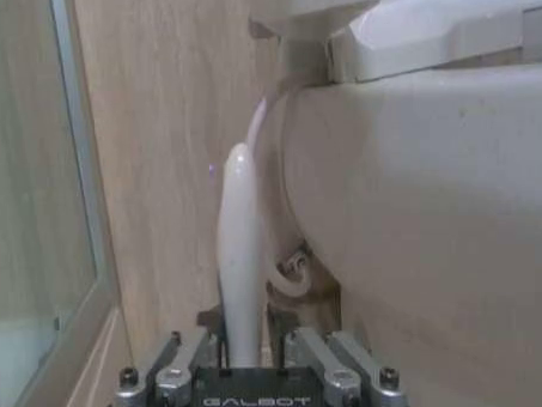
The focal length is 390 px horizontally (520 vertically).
Input: Find the depth of the point at (157, 322). (Unit: m) Answer in a sentence.
Output: Relative to the camera, the point at (157, 322) sits at a depth of 0.677 m.
Input: What's the length of the vector from the point at (376, 67) to the point at (449, 58) (m)? Answer in a sentence.
Output: The estimated distance from the point at (449, 58) to the point at (376, 67) is 0.076 m.
Input: How far into the scene is the point at (449, 58), counting from the camera (m)? Answer in a sentence.
Output: By my estimate, the point at (449, 58) is 0.391 m from the camera.
Input: what is distance of the point at (473, 218) to the camera
(Unit: m) Answer in a sentence.
Output: The distance from the camera to the point at (473, 218) is 0.263 m.
Input: The point at (249, 81) from the point at (157, 322), distance (m)? Answer in a sentence.
Output: Measured in 3D, the distance from the point at (249, 81) to the point at (157, 322) is 0.359 m.
